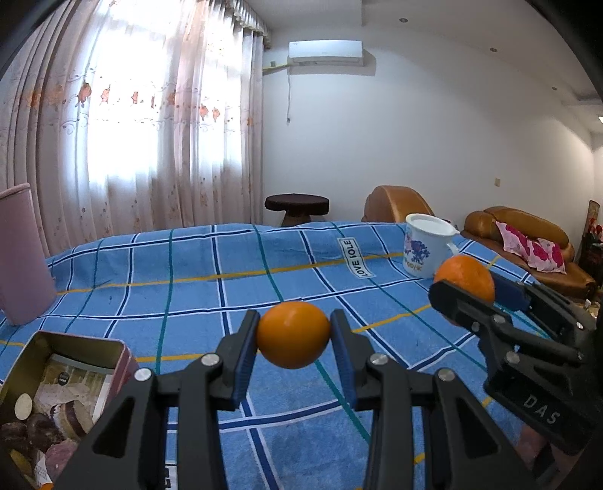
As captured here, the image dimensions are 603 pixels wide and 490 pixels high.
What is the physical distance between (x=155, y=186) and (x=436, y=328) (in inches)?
56.38

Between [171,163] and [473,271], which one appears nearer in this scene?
[473,271]

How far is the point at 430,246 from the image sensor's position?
1.102 feet

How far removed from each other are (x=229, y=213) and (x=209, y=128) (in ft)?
2.588

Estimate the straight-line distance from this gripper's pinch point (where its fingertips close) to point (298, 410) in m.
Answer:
0.090

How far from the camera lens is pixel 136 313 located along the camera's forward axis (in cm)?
24.6

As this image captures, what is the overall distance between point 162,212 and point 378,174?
2.044 m

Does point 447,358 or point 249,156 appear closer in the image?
point 447,358

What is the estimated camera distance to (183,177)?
1.286m

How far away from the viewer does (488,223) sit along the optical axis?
5.680 feet

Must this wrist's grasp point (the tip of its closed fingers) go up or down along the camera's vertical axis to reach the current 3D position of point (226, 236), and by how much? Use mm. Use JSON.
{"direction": "up", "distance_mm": 70}

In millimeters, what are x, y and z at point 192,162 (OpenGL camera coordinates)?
(-691, 645, -1357)

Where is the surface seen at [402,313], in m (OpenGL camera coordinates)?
(0.140, -0.072, -0.271)

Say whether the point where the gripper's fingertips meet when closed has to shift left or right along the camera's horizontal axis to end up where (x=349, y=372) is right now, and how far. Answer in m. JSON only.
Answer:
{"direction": "right", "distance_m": 0.020}

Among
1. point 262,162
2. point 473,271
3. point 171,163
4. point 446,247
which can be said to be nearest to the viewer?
point 473,271

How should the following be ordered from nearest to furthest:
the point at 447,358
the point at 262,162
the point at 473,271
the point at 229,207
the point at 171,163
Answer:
the point at 473,271
the point at 447,358
the point at 171,163
the point at 229,207
the point at 262,162

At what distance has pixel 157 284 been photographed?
0.307 meters

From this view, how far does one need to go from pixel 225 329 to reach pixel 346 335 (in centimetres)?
18.3

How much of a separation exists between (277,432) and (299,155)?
2500 millimetres

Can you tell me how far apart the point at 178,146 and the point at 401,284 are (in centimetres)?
139.6

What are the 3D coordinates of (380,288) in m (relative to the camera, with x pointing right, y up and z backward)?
(0.131, -0.047, -0.334)

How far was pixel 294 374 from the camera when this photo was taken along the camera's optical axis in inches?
7.48

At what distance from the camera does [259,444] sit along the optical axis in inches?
4.84

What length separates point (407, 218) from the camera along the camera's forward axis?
37.4 cm

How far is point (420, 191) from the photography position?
7.030ft

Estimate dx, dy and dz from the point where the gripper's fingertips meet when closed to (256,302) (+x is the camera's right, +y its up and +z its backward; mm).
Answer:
(-49, -23, -161)
